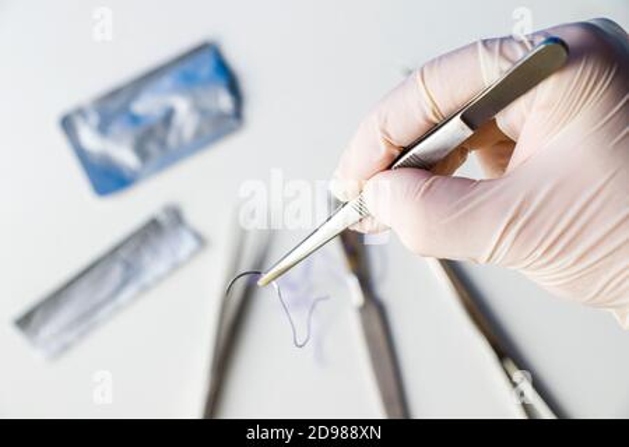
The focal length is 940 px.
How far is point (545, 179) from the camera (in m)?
0.330
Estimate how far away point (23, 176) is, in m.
0.440
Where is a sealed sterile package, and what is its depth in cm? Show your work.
Location: (109, 282)
Edge pixels: (30, 341), (188, 225)
Apparent span = sqrt((188 - 30)**2 + (341 - 225)**2) = 196 px
Real span ~ 9.2 cm
Depth = focal length * real span / apparent span = 940 * 9.2 / 196 = 44.1 cm
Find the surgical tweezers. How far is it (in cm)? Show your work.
Location: (439, 141)
Edge pixels: (257, 284), (565, 44)
Apparent span = sqrt((565 - 257)**2 + (284 - 44)**2) = 390 px
Real span ~ 12.4 cm
Depth = focal length * real span / apparent span = 940 * 12.4 / 390 = 29.9 cm
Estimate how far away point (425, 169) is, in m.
0.345
